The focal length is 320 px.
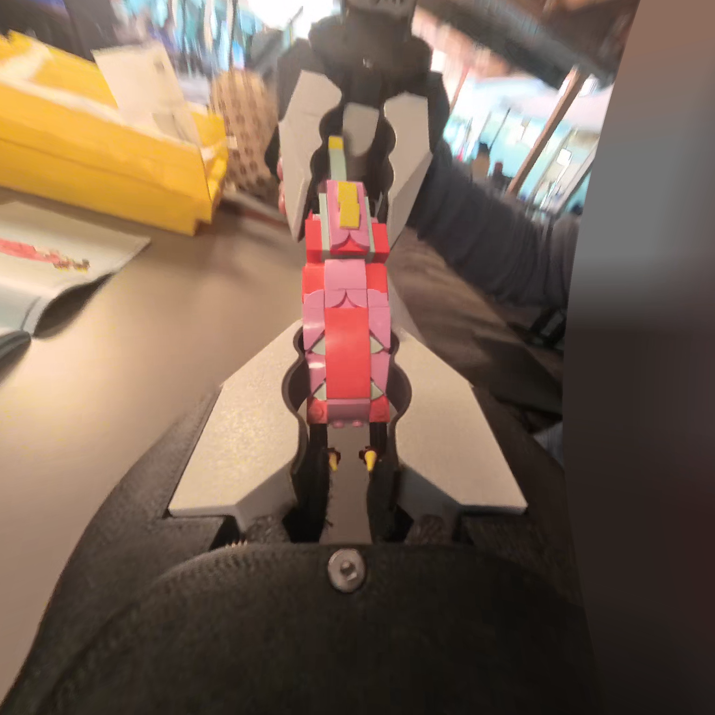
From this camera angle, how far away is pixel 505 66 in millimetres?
4909

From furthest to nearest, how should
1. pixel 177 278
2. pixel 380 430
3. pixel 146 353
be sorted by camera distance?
1. pixel 177 278
2. pixel 146 353
3. pixel 380 430

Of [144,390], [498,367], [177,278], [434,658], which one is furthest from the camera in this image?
[498,367]

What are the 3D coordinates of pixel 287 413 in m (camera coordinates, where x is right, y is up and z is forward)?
(-0.019, -0.015, 0.084)

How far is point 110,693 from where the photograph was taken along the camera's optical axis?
39mm

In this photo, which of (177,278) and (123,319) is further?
(177,278)

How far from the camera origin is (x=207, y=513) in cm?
6.2

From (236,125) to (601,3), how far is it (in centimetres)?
664.4

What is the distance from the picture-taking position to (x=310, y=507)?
18.4 centimetres

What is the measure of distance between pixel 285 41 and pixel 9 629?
1.126m

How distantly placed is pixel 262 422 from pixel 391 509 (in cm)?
14.8

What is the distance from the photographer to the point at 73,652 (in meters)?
0.044

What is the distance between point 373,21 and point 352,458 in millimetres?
273

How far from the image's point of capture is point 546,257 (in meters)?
0.365

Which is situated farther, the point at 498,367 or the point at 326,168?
the point at 498,367

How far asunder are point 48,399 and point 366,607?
21.9 centimetres

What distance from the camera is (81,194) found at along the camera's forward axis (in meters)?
0.341

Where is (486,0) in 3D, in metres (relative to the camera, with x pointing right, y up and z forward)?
(1.708, 4.721, 4.192)

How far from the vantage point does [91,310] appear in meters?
0.238

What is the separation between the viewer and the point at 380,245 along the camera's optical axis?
0.423 feet

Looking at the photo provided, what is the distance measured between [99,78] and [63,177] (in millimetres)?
209

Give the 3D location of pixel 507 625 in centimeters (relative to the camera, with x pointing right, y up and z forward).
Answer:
(2.1, -3.8, 4.5)
